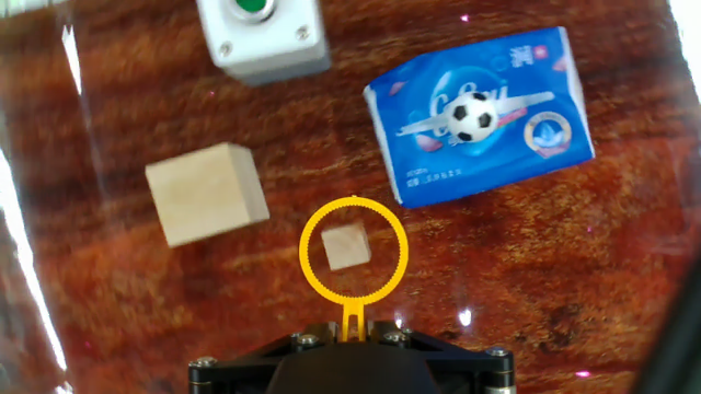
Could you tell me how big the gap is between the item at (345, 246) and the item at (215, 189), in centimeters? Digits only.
4.5
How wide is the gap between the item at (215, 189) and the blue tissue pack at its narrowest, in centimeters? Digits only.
9.8
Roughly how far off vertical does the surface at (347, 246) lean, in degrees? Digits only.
88
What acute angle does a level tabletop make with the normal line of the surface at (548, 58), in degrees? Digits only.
83
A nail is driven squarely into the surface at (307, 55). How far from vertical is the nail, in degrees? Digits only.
90
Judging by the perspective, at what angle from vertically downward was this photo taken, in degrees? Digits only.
4
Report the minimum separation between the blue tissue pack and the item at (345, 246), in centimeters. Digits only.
3.3
